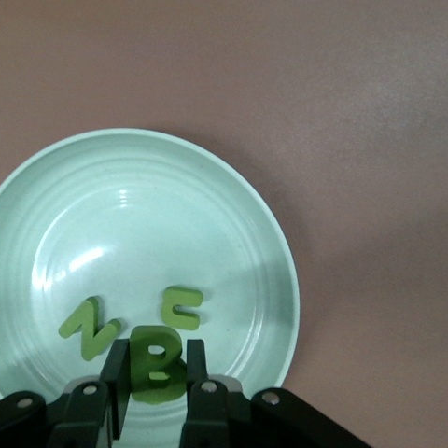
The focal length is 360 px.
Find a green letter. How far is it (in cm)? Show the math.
Position in the image: (158, 369)
Opposite edges: (156, 325), (158, 402)
Apparent span = √((158 − 156)² + (402 − 325)²) = 77 px
Actual span ≈ 3.2 cm
Distance = focal length × actual span / apparent span = 360 × 3.2 / 77 = 15.0 cm
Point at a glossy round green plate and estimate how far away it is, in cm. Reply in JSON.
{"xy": [119, 215], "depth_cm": 22.5}
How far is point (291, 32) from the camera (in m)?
0.210
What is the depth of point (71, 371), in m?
0.235
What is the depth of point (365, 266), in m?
0.212
